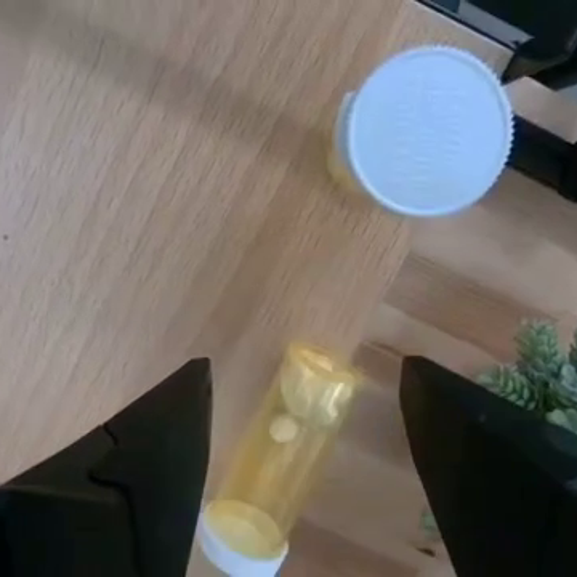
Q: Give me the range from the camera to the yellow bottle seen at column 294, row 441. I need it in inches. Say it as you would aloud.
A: six inches
